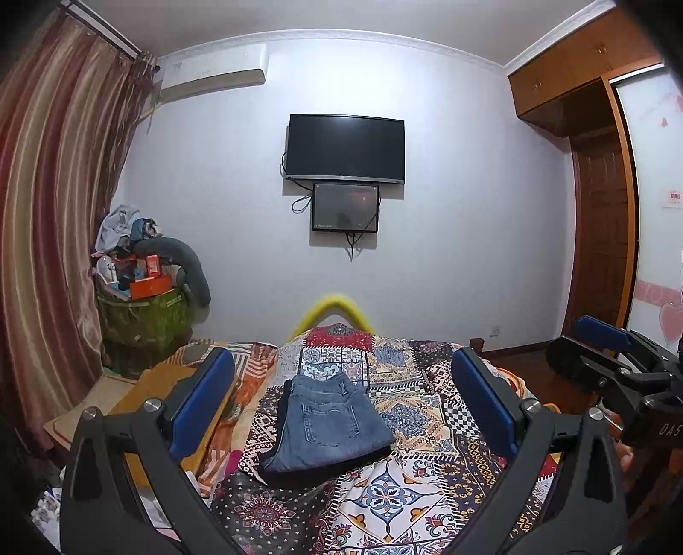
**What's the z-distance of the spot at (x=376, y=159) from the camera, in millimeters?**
About 1468 millimeters.

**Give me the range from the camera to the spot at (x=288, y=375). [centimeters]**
About 75.2 centimeters.

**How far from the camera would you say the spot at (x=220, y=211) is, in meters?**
About 1.517 meters.

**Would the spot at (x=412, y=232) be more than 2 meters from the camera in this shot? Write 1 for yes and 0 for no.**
0

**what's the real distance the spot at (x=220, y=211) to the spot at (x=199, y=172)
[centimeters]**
About 32.7 centimeters.

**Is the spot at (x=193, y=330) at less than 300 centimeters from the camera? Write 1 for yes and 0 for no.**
1

